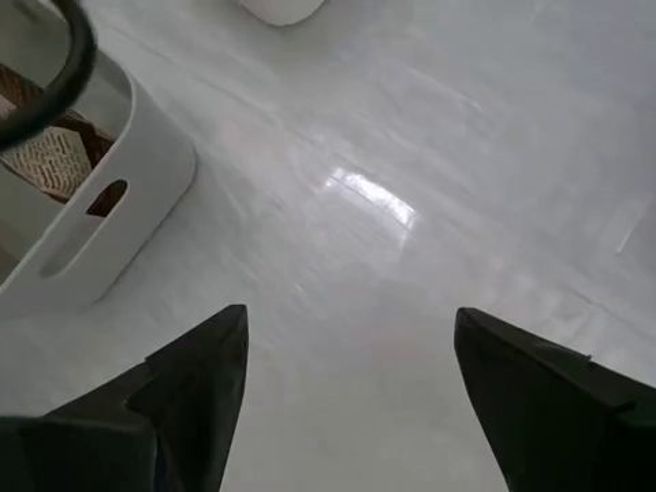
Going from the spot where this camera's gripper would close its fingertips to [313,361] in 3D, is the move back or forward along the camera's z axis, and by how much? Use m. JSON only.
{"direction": "forward", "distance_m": 0.126}

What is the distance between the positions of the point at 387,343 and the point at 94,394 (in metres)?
0.183

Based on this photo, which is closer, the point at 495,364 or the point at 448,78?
the point at 495,364

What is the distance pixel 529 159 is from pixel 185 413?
0.221 metres

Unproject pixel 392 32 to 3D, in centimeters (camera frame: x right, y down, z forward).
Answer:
(3.7, -12.3, 25.6)

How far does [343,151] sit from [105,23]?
0.184 m

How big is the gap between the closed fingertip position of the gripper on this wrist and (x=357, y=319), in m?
0.128

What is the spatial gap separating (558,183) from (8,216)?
323mm

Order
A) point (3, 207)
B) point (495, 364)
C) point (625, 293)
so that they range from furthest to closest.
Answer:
point (3, 207) > point (625, 293) > point (495, 364)

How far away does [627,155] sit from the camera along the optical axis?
227mm

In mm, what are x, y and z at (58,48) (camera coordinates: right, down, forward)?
(-177, -130, 285)

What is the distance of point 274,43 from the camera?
0.874 ft

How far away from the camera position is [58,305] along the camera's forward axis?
222 mm

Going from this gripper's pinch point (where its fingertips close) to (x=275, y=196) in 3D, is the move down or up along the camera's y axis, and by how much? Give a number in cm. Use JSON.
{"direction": "up", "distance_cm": 4.7}

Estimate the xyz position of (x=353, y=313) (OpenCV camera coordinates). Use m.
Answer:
(0.013, 0.036, 0.236)

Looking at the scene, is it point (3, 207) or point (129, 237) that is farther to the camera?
point (3, 207)

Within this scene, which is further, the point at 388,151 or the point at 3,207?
the point at 3,207

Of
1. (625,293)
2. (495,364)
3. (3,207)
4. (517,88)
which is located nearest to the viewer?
(495,364)

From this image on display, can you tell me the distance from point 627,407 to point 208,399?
6.4 cm

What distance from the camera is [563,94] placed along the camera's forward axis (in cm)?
23.6

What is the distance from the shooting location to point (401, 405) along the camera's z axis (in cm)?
22.6

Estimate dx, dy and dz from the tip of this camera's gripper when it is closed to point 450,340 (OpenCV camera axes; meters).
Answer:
(0.055, 0.029, 0.118)

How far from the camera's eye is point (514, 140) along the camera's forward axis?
237 millimetres

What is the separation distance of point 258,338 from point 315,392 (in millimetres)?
42

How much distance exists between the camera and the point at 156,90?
27.4 centimetres

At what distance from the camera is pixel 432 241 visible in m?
0.235

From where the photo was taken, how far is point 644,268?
21.8 centimetres
